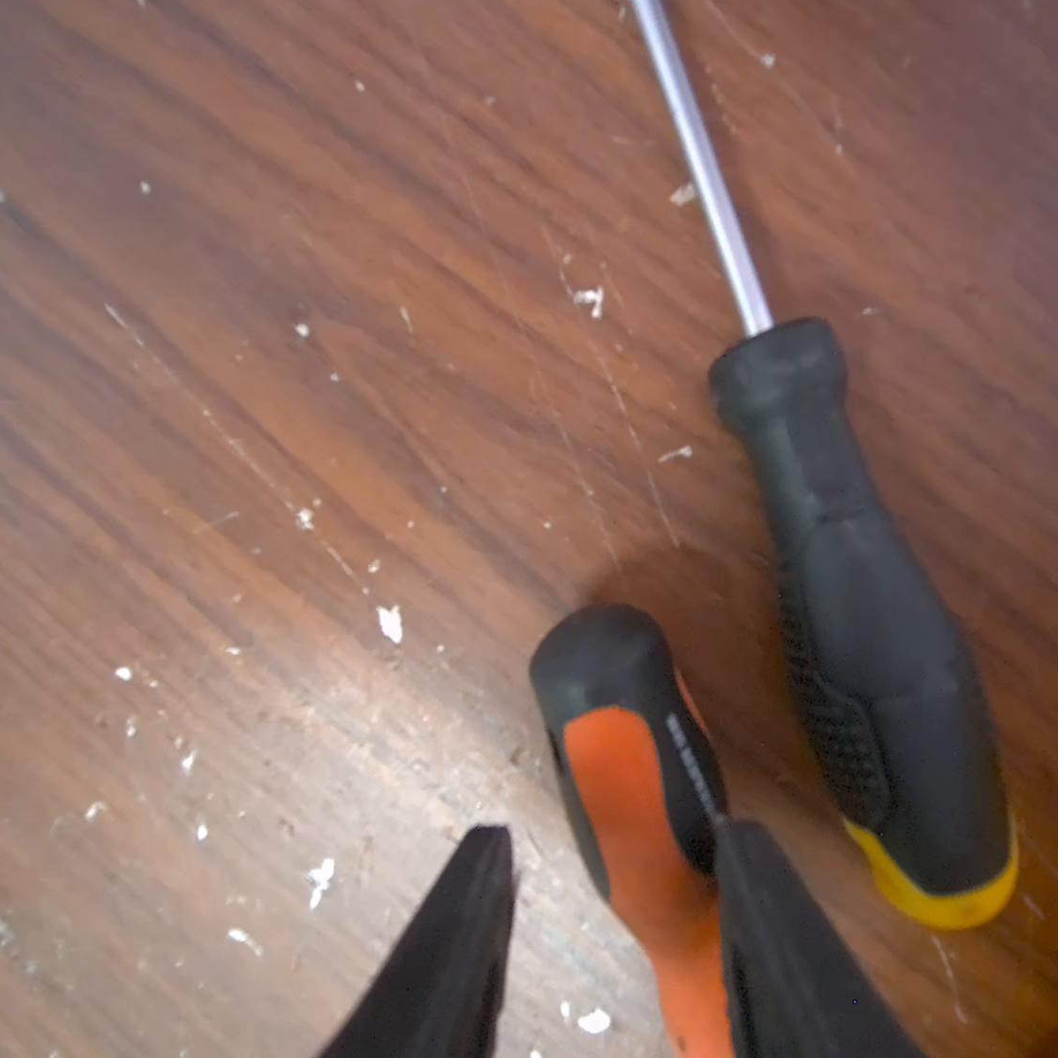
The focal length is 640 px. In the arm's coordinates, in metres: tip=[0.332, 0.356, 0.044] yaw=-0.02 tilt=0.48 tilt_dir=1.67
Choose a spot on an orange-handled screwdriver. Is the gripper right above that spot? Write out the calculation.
Orange-handled screwdriver: pixel (632, 787)
Spot straight below the gripper: (589, 864)
Offset right in the image ≈ 0.007 m
Offset up in the image ≈ 0.011 m
Image right, in the arm's axes = (cos(yaw), sin(yaw)) = (cos(-0.02), sin(-0.02)) = (1.000, -0.020)
Image up, in the arm's axes = (-sin(yaw), cos(yaw)) = (0.020, 1.000)
Move = offset right · image right + offset up · image up = 0.007 · (1.000, -0.020) + 0.011 · (0.020, 1.000) = (0.007, 0.011) m
New position = tip + move = (0.332, 0.356) + (0.007, 0.011) = (0.339, 0.367) m
Distance to move = √(0.007² + 0.011²) = 0.013 m
Lined up (within 0.02 m)? 0.013 < 0.02, so yes
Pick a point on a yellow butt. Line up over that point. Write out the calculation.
Yellow butt: pixel (954, 904)
Spot straight below the gripper: (589, 864)
Offset right in the image ≈ 0.053 m
Offset up in the image ≈ -0.004 m
Image right, in the arm's axes = (cos(yaw), sin(yaw)) = (cos(-0.02), sin(-0.02)) = (1.000, -0.020)
Image up, in the arm's axes = (-sin(yaw), cos(yaw)) = (0.020, 1.000)
Move = offset right · image right + offset up · image up = 0.053 · (1.000, -0.020) + (-0.004) · (0.020, 1.000) = (0.053, -0.005) m
New position = tip + move = (0.332, 0.356) + (0.053, -0.005) = (0.385, 0.351) m
Distance to move = √(0.053² + (-0.005)²) = 0.053 m
Lined up before moving (within 0.02 m)? 0.053 ≥ 0.02, so no
